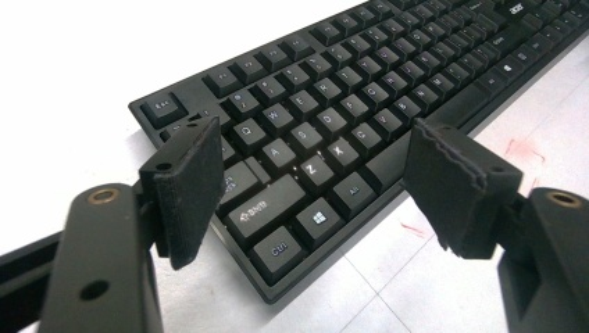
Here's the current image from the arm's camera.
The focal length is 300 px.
Compute the norm of the vector from point (153, 95) to point (520, 276). In mm, please. Digits only.
176
Which one is farther, camera-wise: point (366, 260) or point (195, 194)?
point (366, 260)
Where along the depth axis is point (153, 95), counting from the camera in mm? Digits only.
167
Compared to point (520, 231), how much farther from the lens is point (366, 122) in mm? Digits only.
106
From the camera, how far is point (520, 276) in mm? Digits only.
68
